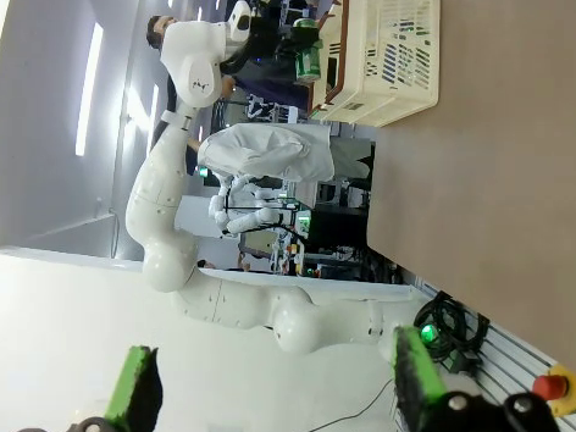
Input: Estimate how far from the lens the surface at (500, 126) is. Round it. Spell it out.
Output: Sixty centimetres
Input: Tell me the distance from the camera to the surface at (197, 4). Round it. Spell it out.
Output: Four hundred ninety-two centimetres
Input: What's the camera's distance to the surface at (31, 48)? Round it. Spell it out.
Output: Two hundred one centimetres
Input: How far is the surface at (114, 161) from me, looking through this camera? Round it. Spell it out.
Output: Three hundred sixty-three centimetres
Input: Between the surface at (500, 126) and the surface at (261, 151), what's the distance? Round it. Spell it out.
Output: One hundred forty-three centimetres
